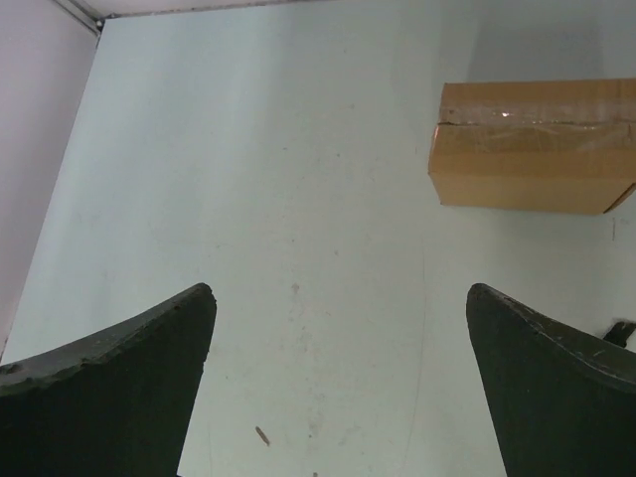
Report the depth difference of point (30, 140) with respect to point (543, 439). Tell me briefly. Point (30, 140) sits deeper in the scene than point (543, 439), by 70.2 cm.
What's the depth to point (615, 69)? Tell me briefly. Measured from the camera, point (615, 69) is 47.7 cm away.
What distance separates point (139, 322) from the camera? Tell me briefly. Point (139, 322) lies at roughly 10.9 cm from the camera.
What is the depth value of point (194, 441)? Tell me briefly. The camera sees point (194, 441) at a depth of 57.0 cm.
